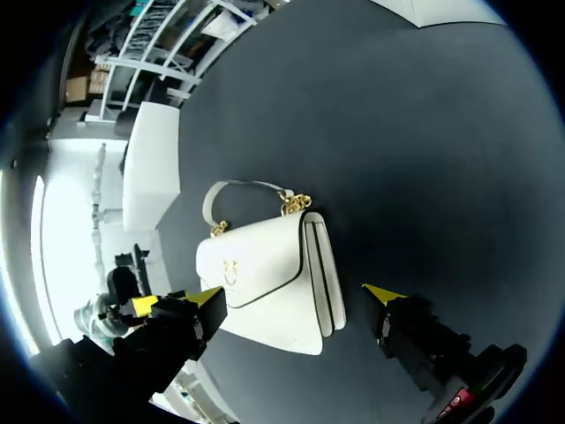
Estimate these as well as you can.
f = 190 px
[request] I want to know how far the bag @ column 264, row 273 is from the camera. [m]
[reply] 0.167 meters.
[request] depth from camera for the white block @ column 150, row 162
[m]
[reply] 0.363 meters.
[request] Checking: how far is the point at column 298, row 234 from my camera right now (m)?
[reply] 0.150 meters.
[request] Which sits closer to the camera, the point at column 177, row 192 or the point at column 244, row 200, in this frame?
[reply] The point at column 244, row 200.
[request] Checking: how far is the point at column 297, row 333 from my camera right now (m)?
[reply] 0.149 meters.
